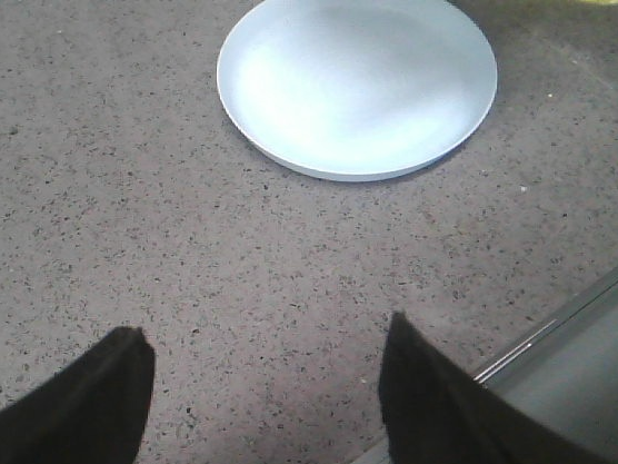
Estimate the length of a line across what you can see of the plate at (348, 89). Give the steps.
Real size: about 17.8 cm
Edge pixels: (218, 90), (495, 90)
Apparent size = 495 - 218 = 277 px
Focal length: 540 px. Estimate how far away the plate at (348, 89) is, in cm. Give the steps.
Distance from the camera = focal length * real size / apparent size = 540 * 17.8 / 277 = 34.7 cm
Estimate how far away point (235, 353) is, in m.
0.289
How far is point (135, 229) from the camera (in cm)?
33.2
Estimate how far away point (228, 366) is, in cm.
28.5
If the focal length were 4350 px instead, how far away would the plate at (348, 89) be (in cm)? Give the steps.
Distance from the camera = focal length * real size / apparent size = 4350 * 17.8 / 277 = 279.5 cm
